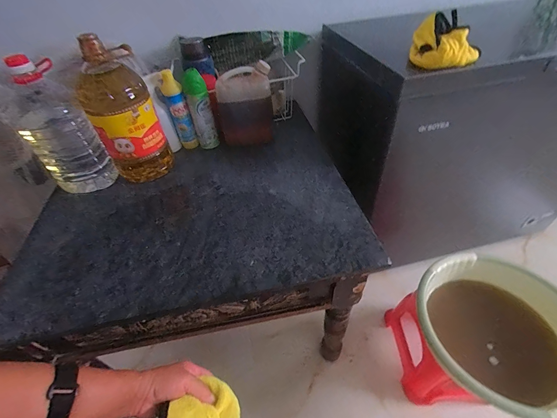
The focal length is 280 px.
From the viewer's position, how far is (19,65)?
2.254 ft

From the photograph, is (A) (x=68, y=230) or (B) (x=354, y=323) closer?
(A) (x=68, y=230)

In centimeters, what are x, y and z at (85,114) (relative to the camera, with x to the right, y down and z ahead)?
(-49.6, -24.3, 72.5)

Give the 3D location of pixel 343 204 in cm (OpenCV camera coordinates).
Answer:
(16.0, -1.0, 69.0)

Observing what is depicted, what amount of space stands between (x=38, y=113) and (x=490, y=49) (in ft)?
6.128

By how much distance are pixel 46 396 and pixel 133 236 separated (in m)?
0.415

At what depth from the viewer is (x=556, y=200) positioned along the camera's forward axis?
114.9 cm

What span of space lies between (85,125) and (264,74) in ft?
1.625

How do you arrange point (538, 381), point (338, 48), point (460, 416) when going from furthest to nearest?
point (338, 48) > point (460, 416) > point (538, 381)

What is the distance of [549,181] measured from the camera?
1109 mm

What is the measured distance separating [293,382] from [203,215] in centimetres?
65.4

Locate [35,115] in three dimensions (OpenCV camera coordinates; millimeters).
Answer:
(-665, -256, 769)

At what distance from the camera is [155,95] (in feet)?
3.057

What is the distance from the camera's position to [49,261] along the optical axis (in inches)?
26.05

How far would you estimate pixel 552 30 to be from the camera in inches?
49.63

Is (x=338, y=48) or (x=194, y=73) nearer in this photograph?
(x=194, y=73)

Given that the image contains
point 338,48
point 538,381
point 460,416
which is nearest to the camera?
point 538,381

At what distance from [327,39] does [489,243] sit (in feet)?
3.784

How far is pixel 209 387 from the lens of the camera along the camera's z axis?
406 millimetres

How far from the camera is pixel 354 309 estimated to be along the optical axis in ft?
3.701

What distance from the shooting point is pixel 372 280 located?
1.213 metres

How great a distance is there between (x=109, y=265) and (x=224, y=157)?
510 mm
